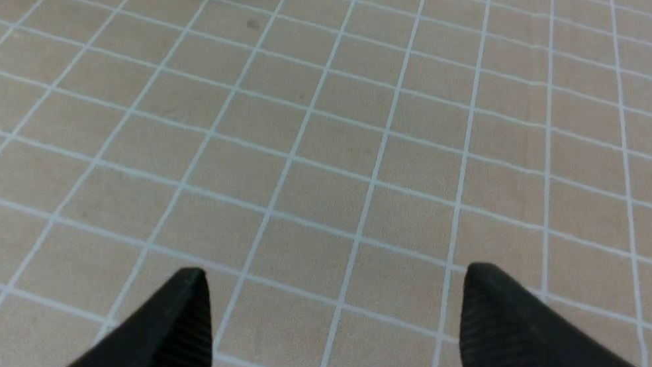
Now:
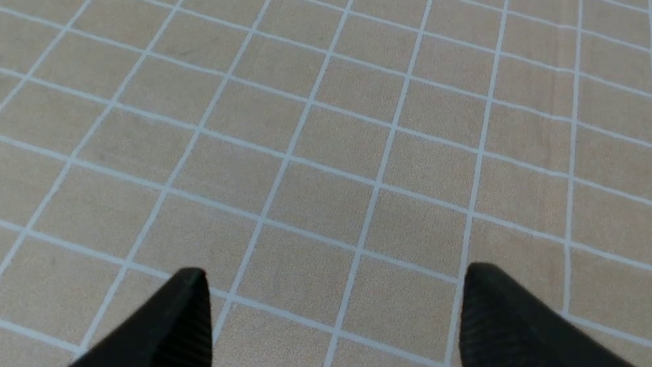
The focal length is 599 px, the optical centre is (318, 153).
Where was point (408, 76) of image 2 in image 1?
[386, 131]
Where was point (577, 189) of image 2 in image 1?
[552, 241]
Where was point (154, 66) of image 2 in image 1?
[138, 124]
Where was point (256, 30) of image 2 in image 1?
[238, 87]
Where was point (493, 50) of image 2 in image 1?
[467, 106]
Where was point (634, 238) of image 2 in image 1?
[609, 289]
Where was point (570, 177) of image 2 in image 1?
[545, 229]
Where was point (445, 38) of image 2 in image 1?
[421, 94]
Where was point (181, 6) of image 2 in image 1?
[165, 65]
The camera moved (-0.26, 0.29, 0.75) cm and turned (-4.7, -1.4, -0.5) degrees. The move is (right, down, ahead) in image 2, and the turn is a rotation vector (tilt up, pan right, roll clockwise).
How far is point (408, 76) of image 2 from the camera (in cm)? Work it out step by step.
Match in image 1: (386, 131)
Lens distortion: small
Without the rotation = (386, 131) rotated by (4.7, 1.4, 0.5) degrees = (402, 82)
Disparity in x = 402 - 408 = -6 px, too small to triangulate
Estimated depth ~ 34.7 cm
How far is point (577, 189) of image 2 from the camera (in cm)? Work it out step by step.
Match in image 1: (552, 241)
Lens distortion: small
Without the rotation = (552, 241) rotated by (4.7, 1.4, 0.5) degrees = (566, 194)
Disparity in x = 566 - 577 = -11 px
Pixels from centre = 566 - 318 = 248 px
Depth = (focal length * move right - pixels from centre * move ahead) / disparity = (599 * (-0.26) - 248 * 0.75) / (-11) = (-155.74 - 186) / (-11) = -341.74 / (-11) = 31.1 cm
